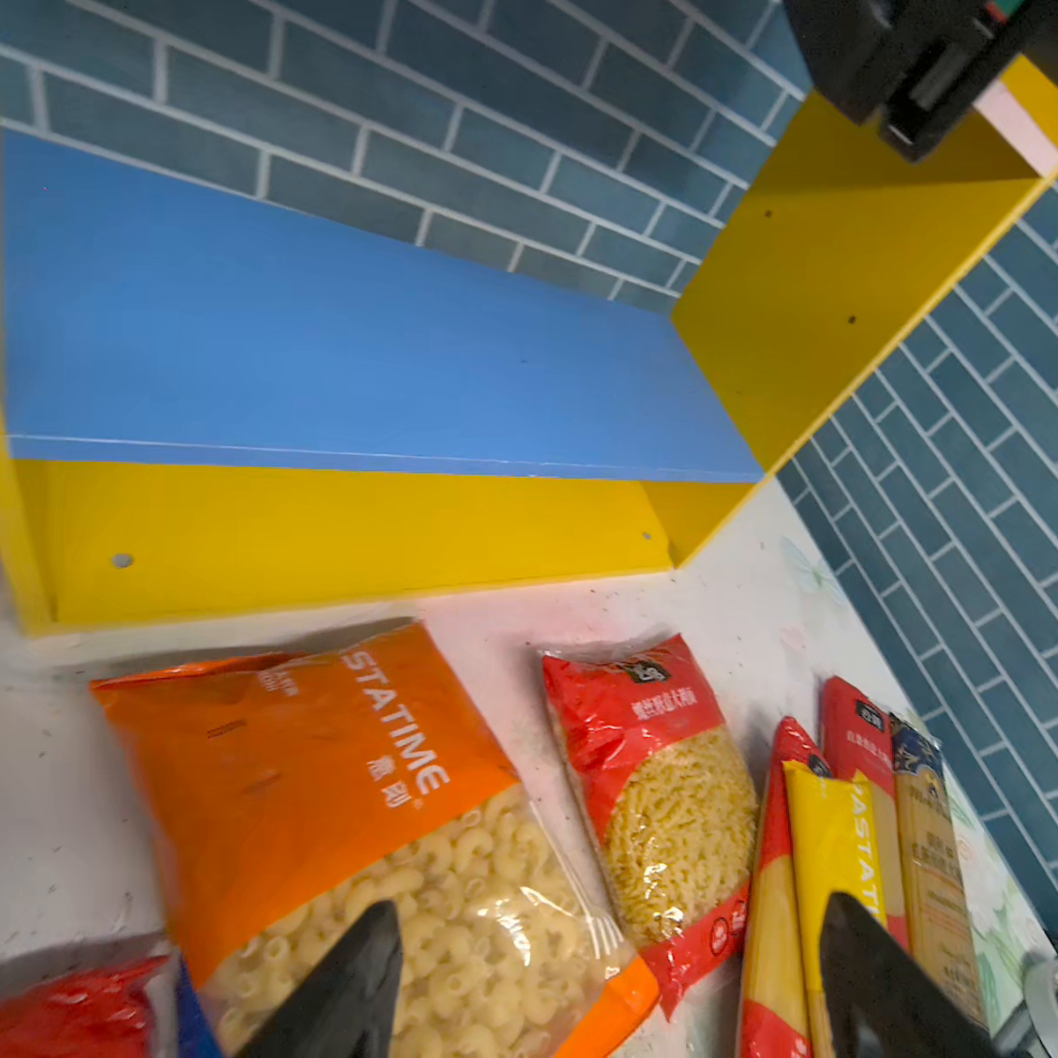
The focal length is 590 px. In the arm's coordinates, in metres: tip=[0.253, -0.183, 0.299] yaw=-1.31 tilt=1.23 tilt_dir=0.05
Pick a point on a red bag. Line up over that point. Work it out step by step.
Red bag: pixel (661, 780)
Where the gripper would land: (359, 1029)
Error right in the picture ~ 0.196 m
Error up in the picture ~ 0.154 m
Picture right, in the arm's axes = (cos(yaw), sin(yaw)) = (cos(-1.31), sin(-1.31)) = (0.258, -0.966)
Picture up, in the arm's axes = (-sin(yaw), cos(yaw)) = (0.966, 0.258)
Move = error right * picture right + error up * picture up = 0.196 * (0.258, -0.966) + 0.154 * (0.966, 0.258) = (0.199, -0.150) m
Target = tip + move = (0.253, -0.183) + (0.199, -0.150) = (0.452, -0.333) m
Length of the move = sqrt(0.199**2 + (-0.150)**2) = 0.249 m
Lined up to begin with (within 0.02 m)? 0.249 >= 0.02, so no
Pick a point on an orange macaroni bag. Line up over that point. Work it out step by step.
Orange macaroni bag: pixel (326, 777)
Where the gripper would land: (359, 1029)
Error right in the picture ~ -0.024 m
Error up in the picture ~ 0.100 m
Picture right, in the arm's axes = (cos(yaw), sin(yaw)) = (cos(-1.31), sin(-1.31)) = (0.258, -0.966)
Picture up, in the arm's axes = (-sin(yaw), cos(yaw)) = (0.966, 0.258)
Move = error right * picture right + error up * picture up = -0.024 * (0.258, -0.966) + 0.100 * (0.966, 0.258) = (0.090, 0.049) m
Target = tip + move = (0.253, -0.183) + (0.090, 0.049) = (0.343, -0.134) m
Length of the move = sqrt(0.090**2 + 0.049**2) = 0.102 m
Lined up to begin with (within 0.02 m)? 0.102 >= 0.02, so no
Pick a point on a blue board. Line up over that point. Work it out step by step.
Blue board: pixel (227, 332)
Where the gripper would land: (359, 1029)
Error right in the picture ~ -0.140 m
Error up in the picture ~ 0.271 m
Picture right, in the arm's axes = (cos(yaw), sin(yaw)) = (cos(-1.31), sin(-1.31)) = (0.258, -0.966)
Picture up, in the arm's axes = (-sin(yaw), cos(yaw)) = (0.966, 0.258)
Move = error right * picture right + error up * picture up = -0.140 * (0.258, -0.966) + 0.271 * (0.966, 0.258) = (0.226, 0.205) m
Target = tip + move = (0.253, -0.183) + (0.226, 0.205) = (0.479, 0.022) m
Length of the move = sqrt(0.226**2 + 0.205**2) = 0.305 m
Lined up to begin with (within 0.02 m)? 0.305 >= 0.02, so no
